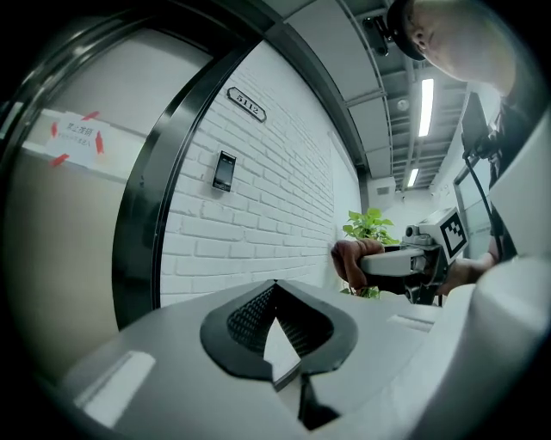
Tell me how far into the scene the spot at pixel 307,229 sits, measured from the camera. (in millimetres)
I'd say 915 millimetres.
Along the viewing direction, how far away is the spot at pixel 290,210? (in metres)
Approximately 0.777 metres.
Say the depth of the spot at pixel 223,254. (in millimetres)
455 millimetres.
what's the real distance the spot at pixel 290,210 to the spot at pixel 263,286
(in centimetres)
About 69.7 centimetres.
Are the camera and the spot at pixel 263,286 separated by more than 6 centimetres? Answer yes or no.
Yes.
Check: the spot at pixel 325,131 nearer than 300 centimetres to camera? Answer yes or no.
Yes.
